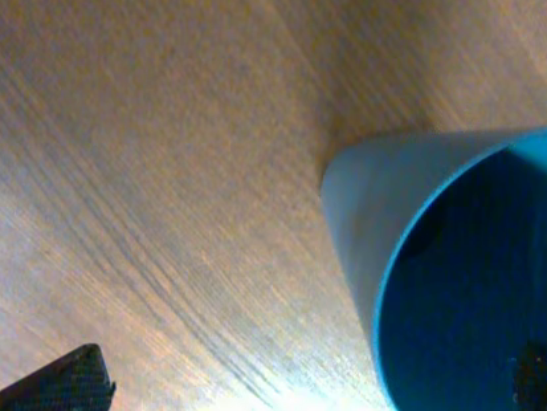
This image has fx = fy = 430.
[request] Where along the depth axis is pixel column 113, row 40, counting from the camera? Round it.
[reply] 24 centimetres from the camera.
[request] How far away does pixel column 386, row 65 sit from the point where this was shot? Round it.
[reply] It's 25 centimetres away.
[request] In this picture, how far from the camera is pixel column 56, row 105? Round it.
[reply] About 25 centimetres.
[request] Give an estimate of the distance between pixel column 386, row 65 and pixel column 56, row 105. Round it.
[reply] Approximately 19 centimetres.
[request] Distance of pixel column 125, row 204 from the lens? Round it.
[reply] Roughly 26 centimetres.
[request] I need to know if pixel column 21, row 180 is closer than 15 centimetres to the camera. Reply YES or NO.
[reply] NO.
